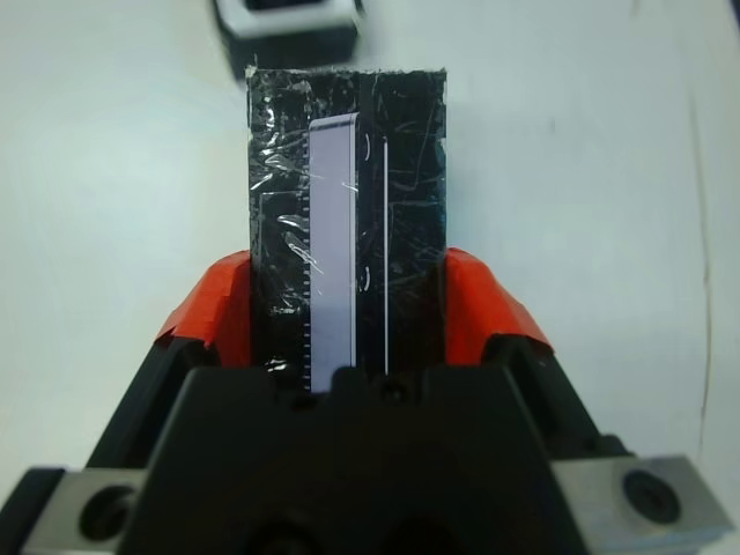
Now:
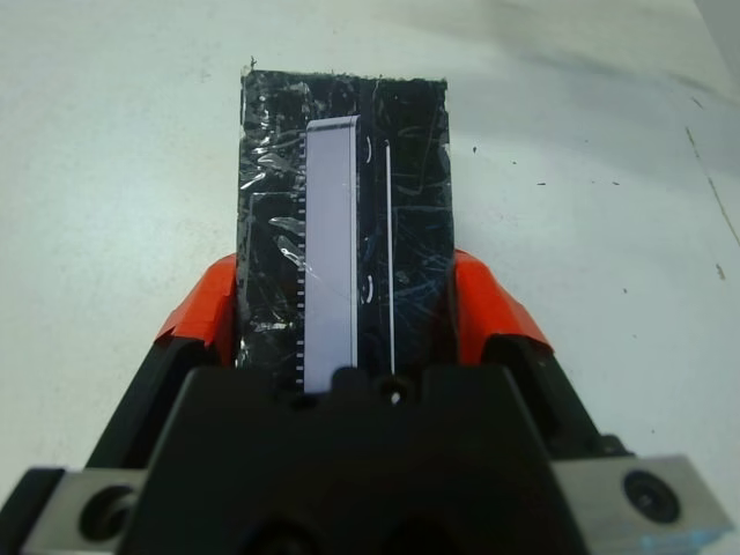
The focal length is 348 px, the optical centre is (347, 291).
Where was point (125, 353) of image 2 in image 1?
[106, 28]
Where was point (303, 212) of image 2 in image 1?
moved
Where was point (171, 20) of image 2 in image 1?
out of view
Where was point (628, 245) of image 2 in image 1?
out of view
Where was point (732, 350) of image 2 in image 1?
out of view
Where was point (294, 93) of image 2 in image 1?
moved
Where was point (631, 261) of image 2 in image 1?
out of view
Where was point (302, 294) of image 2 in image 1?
moved
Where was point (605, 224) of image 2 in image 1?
out of view
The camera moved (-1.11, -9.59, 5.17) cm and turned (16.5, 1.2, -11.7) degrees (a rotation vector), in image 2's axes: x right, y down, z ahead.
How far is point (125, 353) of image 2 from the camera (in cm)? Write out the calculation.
Same point in image 1: (106, 28)
Lens distortion: small
Without the rotation = (106, 28) rotated by (-16.5, -1.2, 11.7) degrees = (176, 123)
Parallax in y = 123 − 353 = -230 px
Pixels from centre = 123 − 291 = -168 px
Depth = (focal length × move down − pixels from centre × move ahead) ÷ parallax = (348 × (-9.59) − (-168) × 5.17) ÷ (-230) = (-3337.32 − (-868.56)) ÷ (-230) = -2468.76 ÷ (-230) = 10.7 cm
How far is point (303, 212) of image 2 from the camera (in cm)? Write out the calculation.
Same point in image 1: it moved, so can't triangulate
Depth by eye ≈ 10.3 cm
